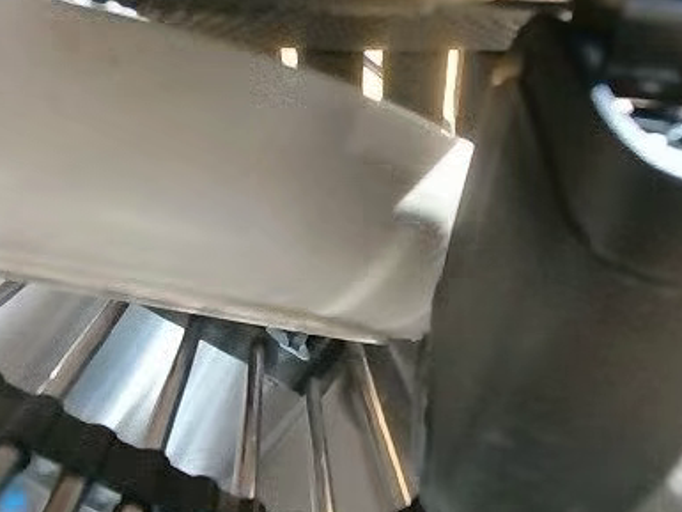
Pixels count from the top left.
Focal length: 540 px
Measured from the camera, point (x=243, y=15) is 6.5 cm away.
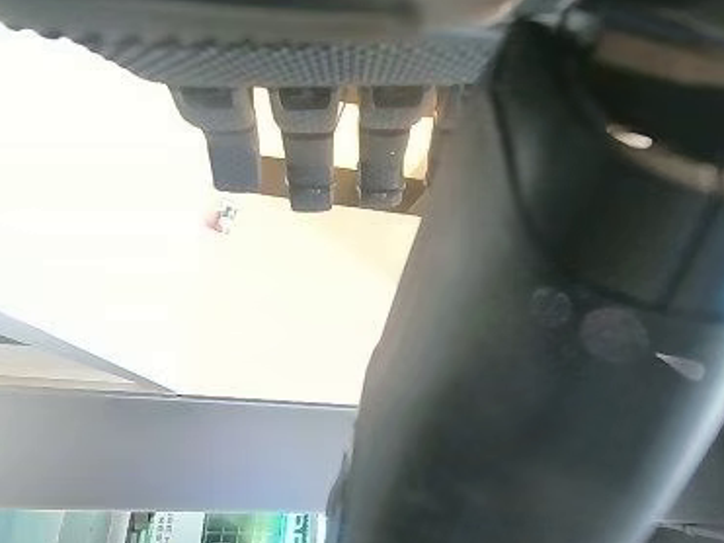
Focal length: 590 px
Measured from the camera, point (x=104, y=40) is 6.6 cm away.
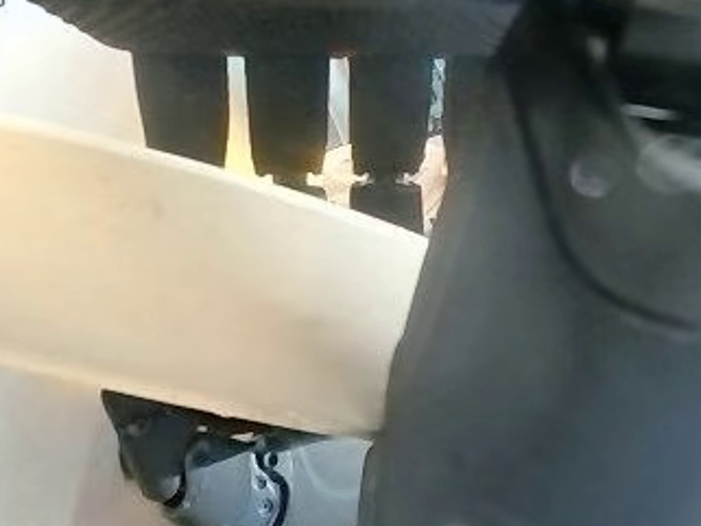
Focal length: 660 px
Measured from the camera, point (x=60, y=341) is 9.3 cm away.
